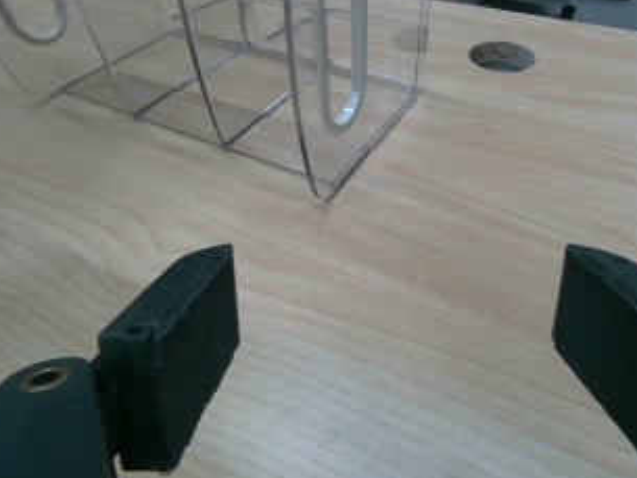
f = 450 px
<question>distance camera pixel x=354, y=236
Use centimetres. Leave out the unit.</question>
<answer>22.4</answer>
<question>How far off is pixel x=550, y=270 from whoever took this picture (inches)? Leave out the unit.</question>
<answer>7.8</answer>
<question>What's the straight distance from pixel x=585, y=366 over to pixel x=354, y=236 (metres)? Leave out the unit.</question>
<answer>0.145</answer>
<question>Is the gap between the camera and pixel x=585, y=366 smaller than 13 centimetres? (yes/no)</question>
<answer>Yes.</answer>
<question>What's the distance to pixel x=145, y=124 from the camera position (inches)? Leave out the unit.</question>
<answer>12.1</answer>
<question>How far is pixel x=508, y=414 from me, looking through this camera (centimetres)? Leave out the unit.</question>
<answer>16.0</answer>
